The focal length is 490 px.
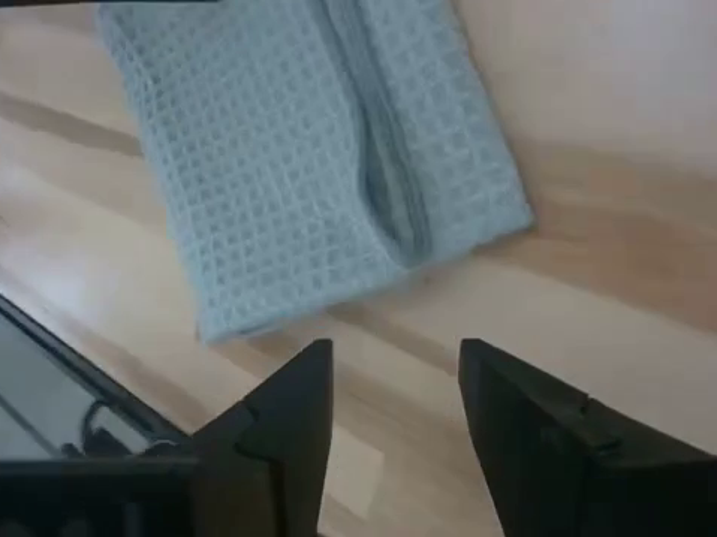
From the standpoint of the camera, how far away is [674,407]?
0.14m

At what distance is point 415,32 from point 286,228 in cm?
8.6

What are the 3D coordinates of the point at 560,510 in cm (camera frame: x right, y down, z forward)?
(2.7, 3.3, 6.6)

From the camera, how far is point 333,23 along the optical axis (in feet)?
0.58

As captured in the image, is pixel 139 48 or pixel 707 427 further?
pixel 139 48

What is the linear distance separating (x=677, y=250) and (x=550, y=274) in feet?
0.11

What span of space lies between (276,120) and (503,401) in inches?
5.82

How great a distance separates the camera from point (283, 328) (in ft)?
0.68

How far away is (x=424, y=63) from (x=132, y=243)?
0.18 meters

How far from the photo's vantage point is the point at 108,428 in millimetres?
267

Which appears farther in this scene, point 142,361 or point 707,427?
point 142,361

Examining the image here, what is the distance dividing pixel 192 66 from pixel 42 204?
0.16 meters

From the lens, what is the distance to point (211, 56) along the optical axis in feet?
0.67

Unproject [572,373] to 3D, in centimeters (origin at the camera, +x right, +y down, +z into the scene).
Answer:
(6.5, 3.2, 14.9)

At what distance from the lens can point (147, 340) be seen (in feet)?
0.85

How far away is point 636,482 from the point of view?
5.1cm

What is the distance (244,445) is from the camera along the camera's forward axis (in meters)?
0.06

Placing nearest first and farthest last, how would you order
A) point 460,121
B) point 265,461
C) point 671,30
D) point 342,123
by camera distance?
point 265,461, point 671,30, point 460,121, point 342,123

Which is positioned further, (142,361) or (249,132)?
(142,361)

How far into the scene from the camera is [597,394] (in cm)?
14.6

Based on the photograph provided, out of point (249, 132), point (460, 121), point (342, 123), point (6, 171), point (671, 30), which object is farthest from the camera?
point (6, 171)

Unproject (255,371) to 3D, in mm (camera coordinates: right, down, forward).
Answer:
(-47, 47, 220)
